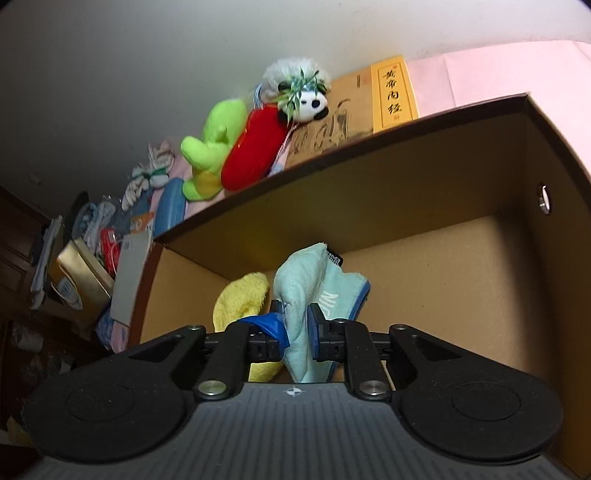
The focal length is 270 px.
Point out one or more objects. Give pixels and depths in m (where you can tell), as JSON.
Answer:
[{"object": "light blue towel", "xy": [299, 288]}, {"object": "box", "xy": [443, 266], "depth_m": 0.201}]

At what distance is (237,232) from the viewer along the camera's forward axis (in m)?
0.259

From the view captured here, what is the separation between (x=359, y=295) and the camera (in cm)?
21.4

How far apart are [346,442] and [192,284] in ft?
0.925

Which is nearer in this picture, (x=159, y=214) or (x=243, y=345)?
(x=243, y=345)

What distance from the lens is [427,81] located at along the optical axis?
0.998 feet

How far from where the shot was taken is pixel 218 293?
321 mm

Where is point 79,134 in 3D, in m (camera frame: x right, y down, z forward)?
(-0.713, -0.349, 0.654)

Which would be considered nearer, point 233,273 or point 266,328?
point 266,328

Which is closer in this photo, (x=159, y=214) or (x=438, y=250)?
(x=438, y=250)

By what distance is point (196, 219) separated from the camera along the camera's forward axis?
0.815 feet

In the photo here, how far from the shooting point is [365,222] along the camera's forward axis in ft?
0.754

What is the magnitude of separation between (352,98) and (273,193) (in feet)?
0.807

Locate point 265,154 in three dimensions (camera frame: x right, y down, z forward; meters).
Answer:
(-0.043, -0.127, 0.394)

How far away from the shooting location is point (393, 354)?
8.2cm

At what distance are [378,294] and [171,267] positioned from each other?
20.8 centimetres

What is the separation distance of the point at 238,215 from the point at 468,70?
0.357 meters

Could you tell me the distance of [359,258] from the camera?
0.825 feet
